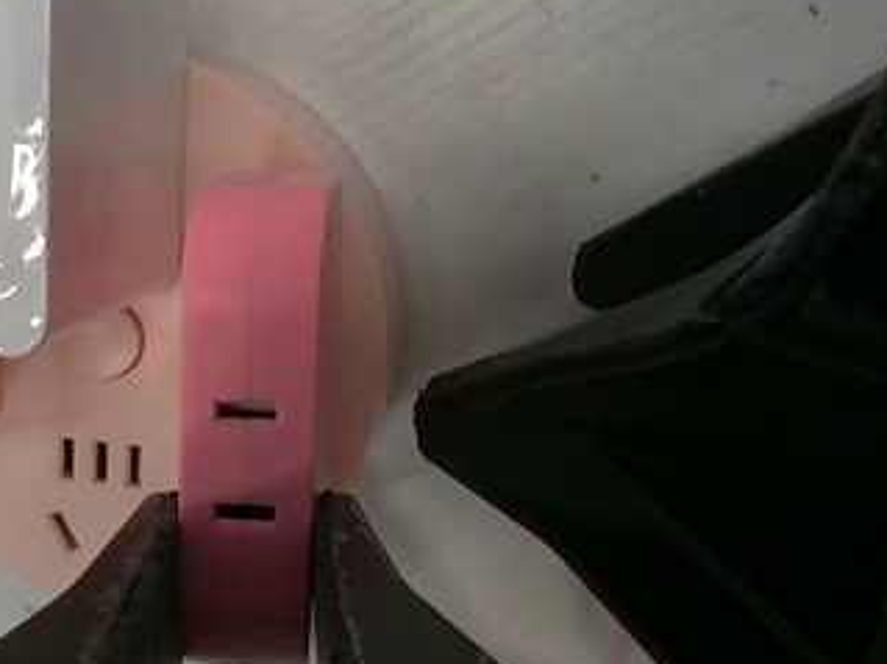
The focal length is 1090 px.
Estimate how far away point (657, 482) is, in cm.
13.0
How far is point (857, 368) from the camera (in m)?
0.096
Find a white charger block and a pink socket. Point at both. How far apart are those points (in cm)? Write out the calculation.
White charger block: at (9, 43), depth ≈ 12.5 cm
Pink socket: at (257, 231), depth ≈ 12.9 cm
Offset in the image plane ≈ 3.6 cm
Depth offset = 12.9 - 12.5 = 0.4 cm
Distance = sqrt(offset in the image plane^2 + depth offset^2) = sqrt(3.6^2 + 0.4^2) = 3.6 cm
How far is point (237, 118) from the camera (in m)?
0.178
